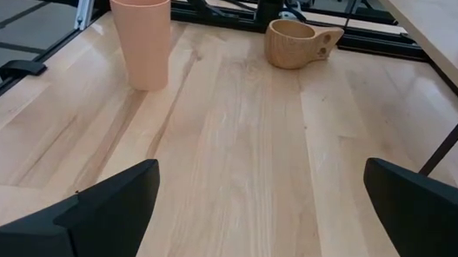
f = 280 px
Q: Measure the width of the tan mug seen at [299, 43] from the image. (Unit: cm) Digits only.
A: 8.4
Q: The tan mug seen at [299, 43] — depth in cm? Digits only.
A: 47.9
